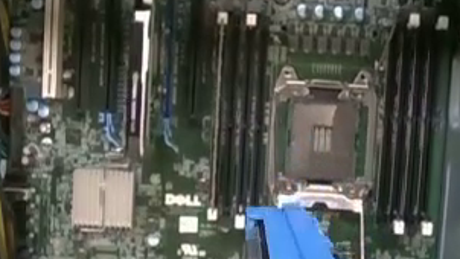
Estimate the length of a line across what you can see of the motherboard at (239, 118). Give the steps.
Actual size ≈ 31.3 cm
Edge pixels: (12, 112), (442, 124)
Size in the image = √((442 - 12)² + (124 - 112)²) = 430 px
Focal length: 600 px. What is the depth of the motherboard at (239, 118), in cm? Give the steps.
Distance from the camera = focal length × actual size / size in the image = 600 × 31.3 / 430 = 43.7 cm
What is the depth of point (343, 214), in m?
0.447
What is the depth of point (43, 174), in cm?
44.1
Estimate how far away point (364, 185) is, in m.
0.444
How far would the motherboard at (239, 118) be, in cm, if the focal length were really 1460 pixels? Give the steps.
Distance from the camera = focal length × actual size / size in the image = 1460 × 31.3 / 430 = 106.3 cm
